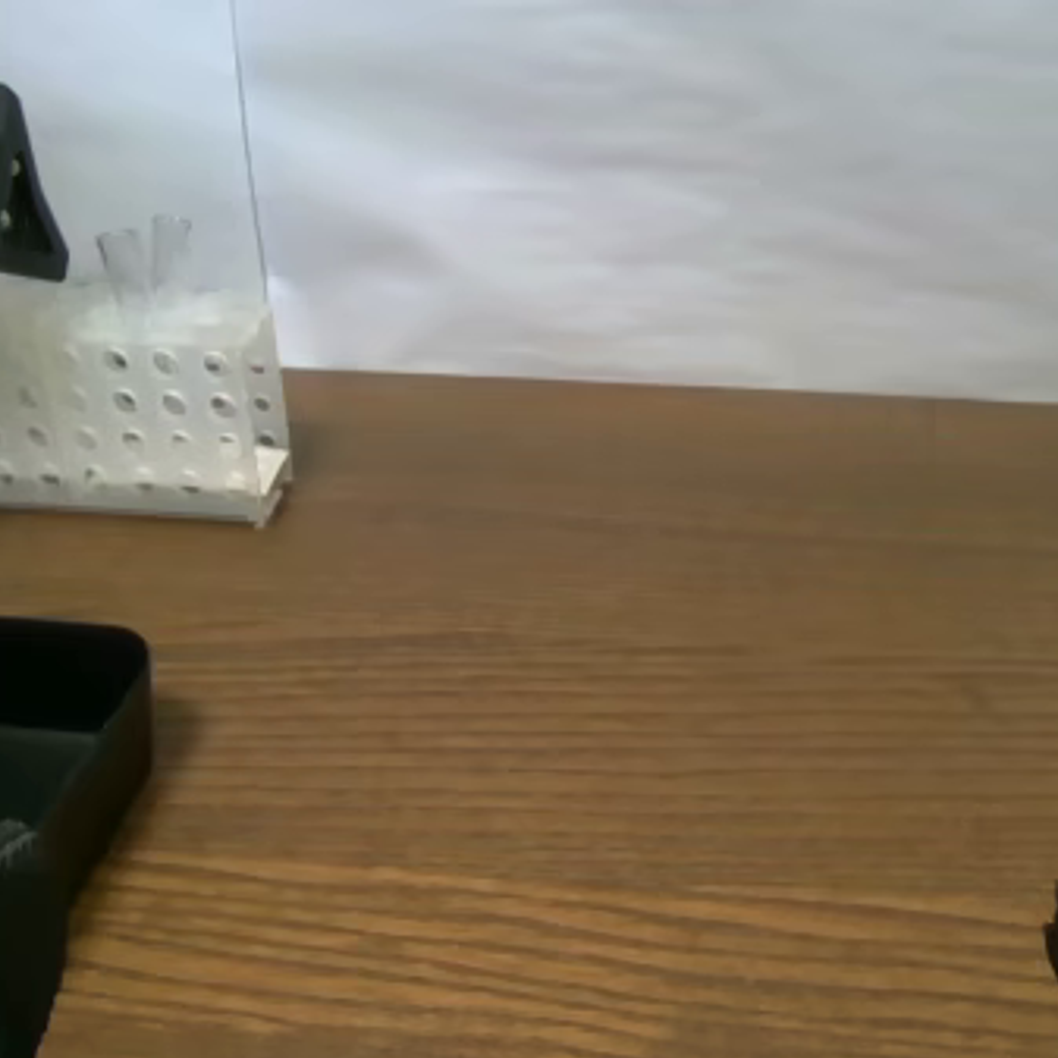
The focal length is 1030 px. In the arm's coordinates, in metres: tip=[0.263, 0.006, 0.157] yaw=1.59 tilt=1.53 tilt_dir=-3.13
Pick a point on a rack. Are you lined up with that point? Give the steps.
Rack: at (70, 409)
Spot straight below the gripper: below the picture
Offset right in the picture ≈ -0.215 m
Offset up in the picture ≈ 0.350 m
Picture right, in the arm's axes = (cos(yaw), sin(yaw)) = (cos(1.59), sin(1.59)) = (-0.019, 1.000)
Picture up, in the arm's axes = (-sin(yaw), cos(yaw)) = (-1.000, -0.019)
Move = offset right * picture right + offset up * picture up = -0.215 * (-0.019, 1.000) + 0.350 * (-1.000, -0.019) = (-0.346, -0.222) m
Goal = tip + move = (0.263, 0.006) + (-0.346, -0.222) = (-0.083, -0.216) m
Distance to move = sqrt((-0.346)^2 + (-0.222)^2) = 0.411 m
Lined up (within 0.02 m)? 0.411 >= 0.02, so no
